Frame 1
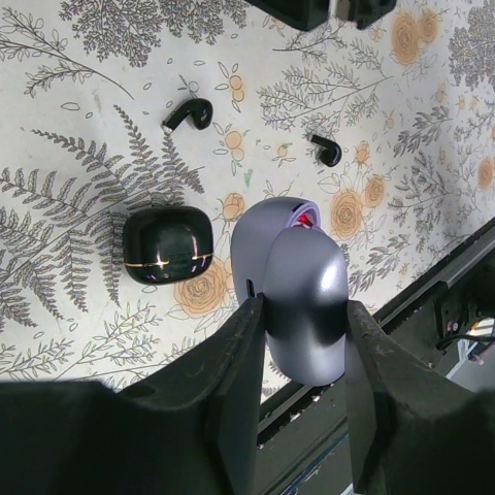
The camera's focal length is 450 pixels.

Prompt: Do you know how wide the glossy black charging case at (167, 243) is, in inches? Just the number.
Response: 2.0

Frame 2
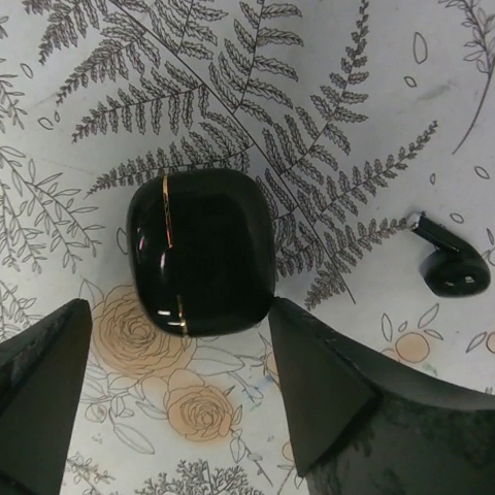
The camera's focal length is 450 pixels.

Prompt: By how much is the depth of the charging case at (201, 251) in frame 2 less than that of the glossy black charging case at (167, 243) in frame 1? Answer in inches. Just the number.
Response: 4.7

